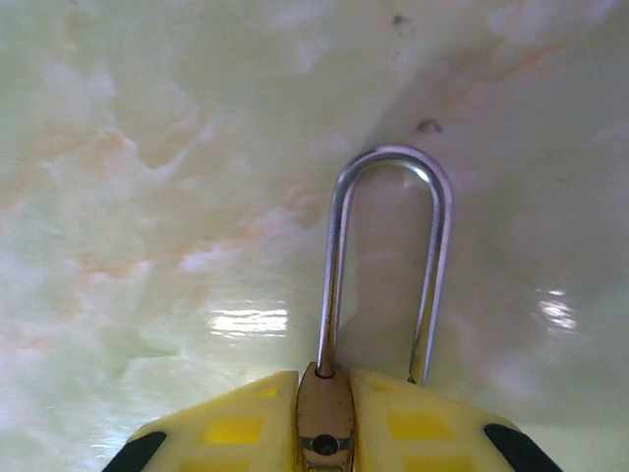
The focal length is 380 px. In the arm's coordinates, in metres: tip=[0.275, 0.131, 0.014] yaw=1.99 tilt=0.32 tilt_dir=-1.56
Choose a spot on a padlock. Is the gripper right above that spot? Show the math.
Padlock: at (324, 411)
Spot straight below the gripper: (324, 386)
Error right in the picture ≈ 0.003 m
Error up in the picture ≈ 0.002 m
Picture right, in the arm's axes = (cos(yaw), sin(yaw)) = (cos(1.99), sin(1.99)) = (-0.407, 0.913)
Picture up, in the arm's axes = (-sin(yaw), cos(yaw)) = (-0.913, -0.407)
Move = error right × picture right + error up × picture up = 0.003 × (-0.407, 0.913) + 0.002 × (-0.913, -0.407) = (-0.003, 0.002) m
Goal = tip + move = (0.275, 0.131) + (-0.003, 0.002) = (0.272, 0.133) m
Length of the move = √((-0.003)² + 0.002²) = 0.004 m
Lined up (within 0.02 m)? 0.004 < 0.02, so yes
